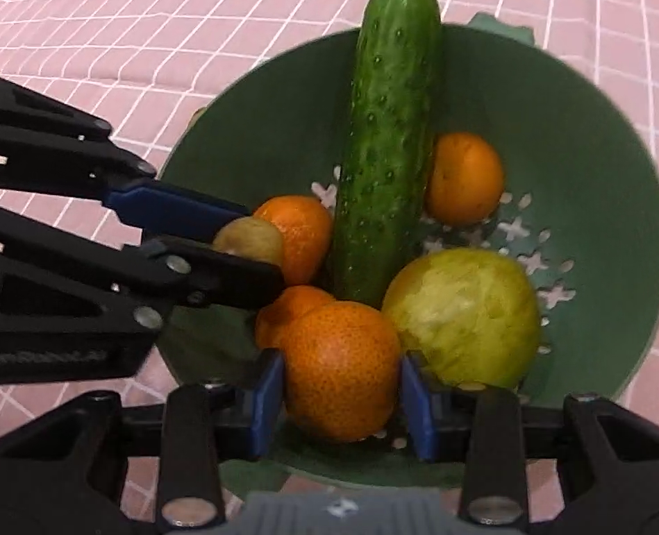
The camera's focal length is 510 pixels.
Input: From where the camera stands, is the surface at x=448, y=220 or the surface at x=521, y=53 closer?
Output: the surface at x=521, y=53
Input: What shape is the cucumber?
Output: Long and cylindrical.
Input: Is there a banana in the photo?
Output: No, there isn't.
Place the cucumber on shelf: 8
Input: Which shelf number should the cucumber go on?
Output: Shelf 8.
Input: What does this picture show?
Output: Black robot grippers with blue pads reach into a green colander holding a cucumber, several orange citrus fruits and other round produce, on a pink cloth with white lines.
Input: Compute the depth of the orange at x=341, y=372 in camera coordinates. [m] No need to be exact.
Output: 0.14 m
